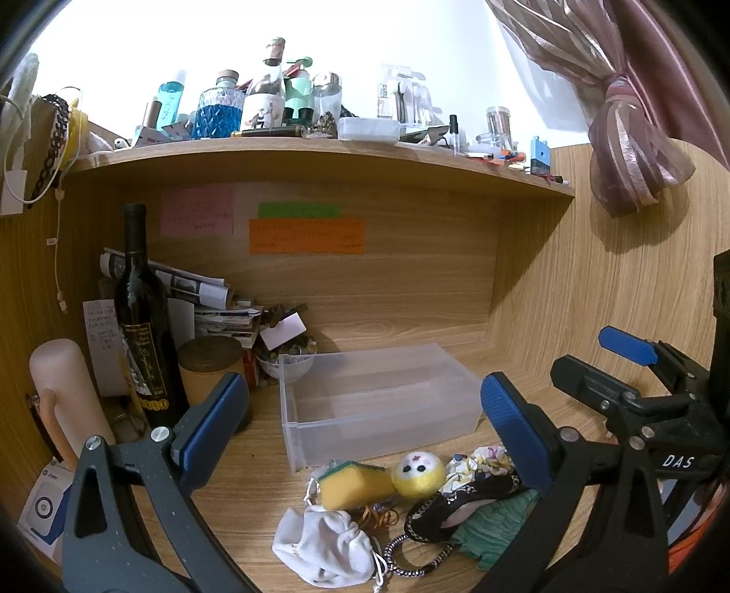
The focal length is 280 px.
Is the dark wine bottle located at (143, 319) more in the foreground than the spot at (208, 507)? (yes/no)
No
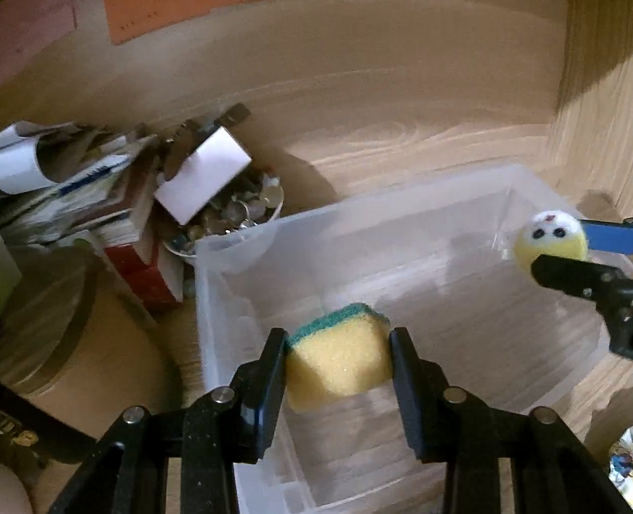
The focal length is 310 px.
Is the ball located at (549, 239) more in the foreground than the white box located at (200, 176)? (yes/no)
Yes
